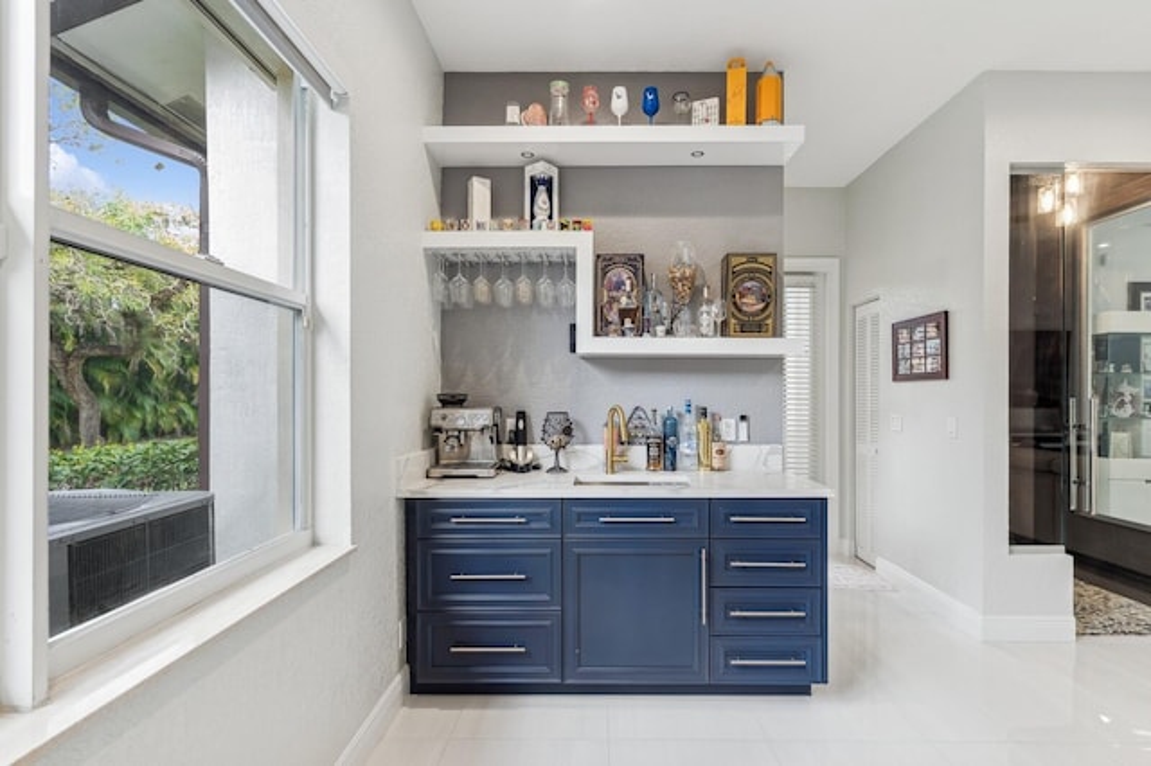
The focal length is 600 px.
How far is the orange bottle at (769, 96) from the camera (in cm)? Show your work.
Edge pixels: (769, 61), (768, 124)
Actual size ≈ 30.0 cm
Size in the image = √((769 - 768)² + (124 - 61)²) = 63 px
Depth = focal length · actual size / size in the image = 600 · 30.0 / 63 = 285.7 cm
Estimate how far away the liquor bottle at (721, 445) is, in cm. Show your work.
Edge pixels: (719, 413), (719, 471)
Actual size ≈ 29.4 cm
Size in the image = 471 - 413 = 58 px
Depth = focal length · actual size / size in the image = 600 · 29.4 / 58 = 304.1 cm
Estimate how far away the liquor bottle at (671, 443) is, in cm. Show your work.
Edge pixels: (669, 408), (672, 471)
Actual size ≈ 32.0 cm
Size in the image = √((672 - 669)² + (471 - 408)²) = 63 px
Depth = focal length · actual size / size in the image = 600 · 32.0 / 63 = 304.8 cm
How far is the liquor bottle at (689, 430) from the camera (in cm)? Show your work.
Edge pixels: (687, 399), (688, 470)
Actual size ≈ 37.0 cm
Size in the image = √((688 - 687)² + (470 - 399)²) = 71 px
Depth = focal length · actual size / size in the image = 600 · 37.0 / 71 = 312.7 cm
